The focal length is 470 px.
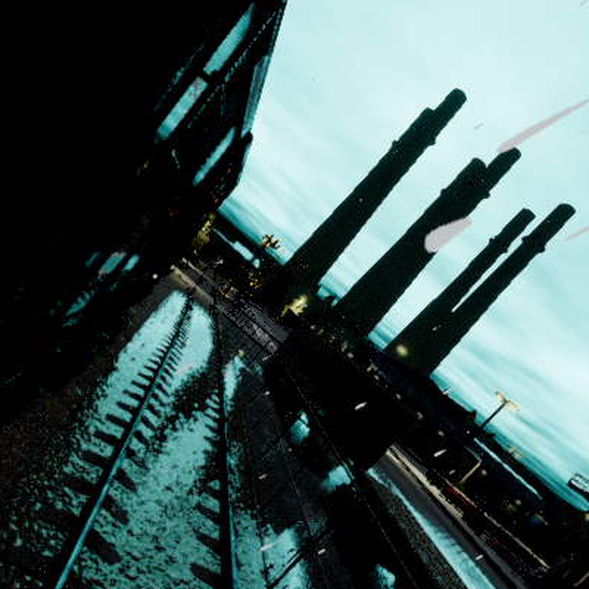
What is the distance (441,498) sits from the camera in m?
39.5

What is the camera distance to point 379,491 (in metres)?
13.3

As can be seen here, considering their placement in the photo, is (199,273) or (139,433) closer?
(139,433)

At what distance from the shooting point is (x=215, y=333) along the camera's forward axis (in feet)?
80.6

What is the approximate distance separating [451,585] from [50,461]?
29.4 feet

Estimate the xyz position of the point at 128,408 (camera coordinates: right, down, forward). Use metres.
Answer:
(-3.08, 2.12, 8.20)

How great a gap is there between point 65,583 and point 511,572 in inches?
1494

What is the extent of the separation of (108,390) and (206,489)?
269cm

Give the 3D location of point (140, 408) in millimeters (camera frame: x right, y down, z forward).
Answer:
(-2857, 2113, 8206)

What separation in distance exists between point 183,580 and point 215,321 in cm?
2359

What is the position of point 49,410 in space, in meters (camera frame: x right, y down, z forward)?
(-3.63, 1.70, 6.37)

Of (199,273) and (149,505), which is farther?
(199,273)

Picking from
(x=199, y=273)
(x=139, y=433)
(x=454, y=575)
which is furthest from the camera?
(x=199, y=273)

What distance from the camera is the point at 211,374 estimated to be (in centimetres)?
1582

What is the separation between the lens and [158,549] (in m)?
5.38

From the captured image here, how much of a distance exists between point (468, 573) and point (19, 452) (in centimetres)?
2248

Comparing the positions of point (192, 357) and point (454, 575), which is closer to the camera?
point (454, 575)

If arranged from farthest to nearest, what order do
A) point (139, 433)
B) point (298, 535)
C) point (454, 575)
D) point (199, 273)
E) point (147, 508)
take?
1. point (199, 273)
2. point (454, 575)
3. point (298, 535)
4. point (139, 433)
5. point (147, 508)

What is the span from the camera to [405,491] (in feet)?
96.4

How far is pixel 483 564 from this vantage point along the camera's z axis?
27.0m

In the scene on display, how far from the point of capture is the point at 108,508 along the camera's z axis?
5.23 metres

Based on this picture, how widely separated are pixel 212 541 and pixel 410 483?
31.6 meters

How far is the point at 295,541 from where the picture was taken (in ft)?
31.1
